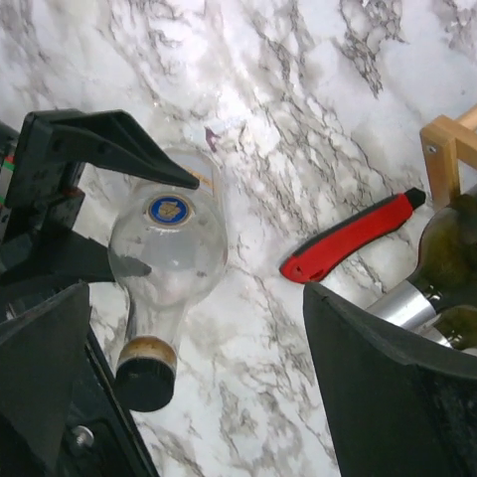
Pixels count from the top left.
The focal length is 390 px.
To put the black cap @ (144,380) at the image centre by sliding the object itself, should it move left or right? right
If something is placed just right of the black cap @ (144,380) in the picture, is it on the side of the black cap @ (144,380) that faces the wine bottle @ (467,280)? yes
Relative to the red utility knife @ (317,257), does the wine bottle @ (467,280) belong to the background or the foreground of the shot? the foreground
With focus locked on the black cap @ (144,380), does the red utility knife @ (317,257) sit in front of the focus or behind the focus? behind the focus
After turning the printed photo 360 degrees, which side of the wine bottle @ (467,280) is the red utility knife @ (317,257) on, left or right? left
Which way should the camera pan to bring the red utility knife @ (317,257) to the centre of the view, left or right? right
